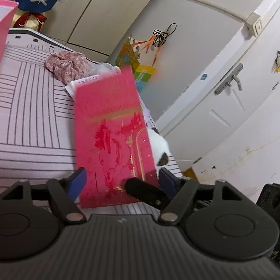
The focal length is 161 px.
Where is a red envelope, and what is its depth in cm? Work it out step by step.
Position in the image: (113, 140)
Edges: (74, 142), (147, 132)
Size in the image = √((147 - 74)² + (142 - 132)²) = 74 px
Physical size ≈ 9.0 cm
Distance = focal length × physical size / size in the image = 161 × 9.0 / 74 = 19.6 cm
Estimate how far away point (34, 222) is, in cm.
5.0
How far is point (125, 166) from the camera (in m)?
0.17
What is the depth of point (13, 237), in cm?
4.0
